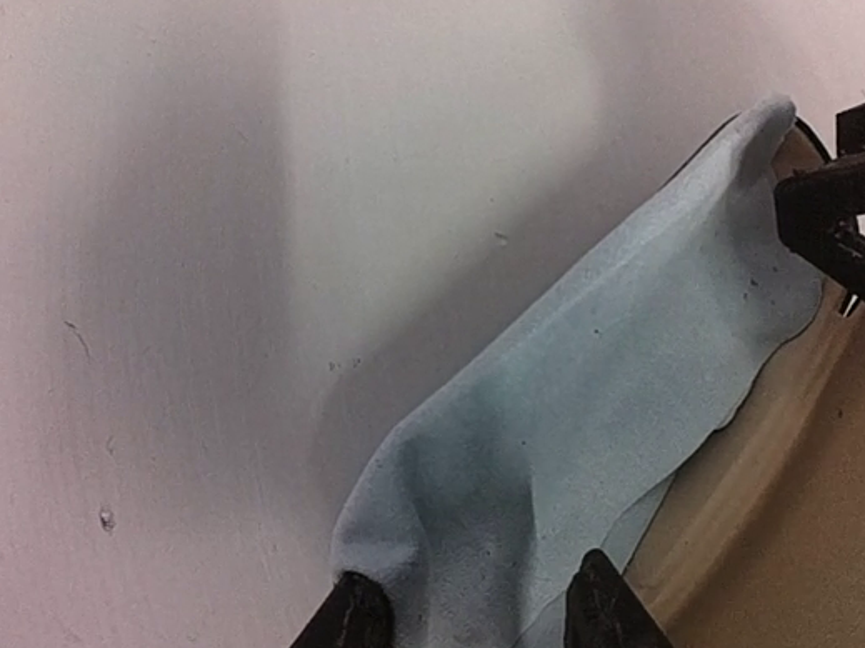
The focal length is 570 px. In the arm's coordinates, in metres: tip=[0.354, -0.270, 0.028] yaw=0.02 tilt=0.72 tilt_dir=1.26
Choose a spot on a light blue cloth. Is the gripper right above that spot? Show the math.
Light blue cloth: pixel (540, 458)
Spot straight below the gripper: (468, 567)
Offset right in the picture ≈ 0.015 m
Offset up in the picture ≈ 0.022 m
Picture right, in the arm's axes = (cos(yaw), sin(yaw)) = (cos(0.02), sin(0.02)) = (1.000, 0.020)
Picture up, in the arm's axes = (-sin(yaw), cos(yaw)) = (-0.020, 1.000)
Move = offset right × picture right + offset up × picture up = 0.015 × (1.000, 0.020) + 0.022 × (-0.020, 1.000) = (0.015, 0.022) m
New position = tip + move = (0.354, -0.270) + (0.015, 0.022) = (0.369, -0.248) m
Length of the move = √(0.015² + 0.022²) = 0.027 m
Lined up (within 0.02 m)? 0.027 ≥ 0.02, so no
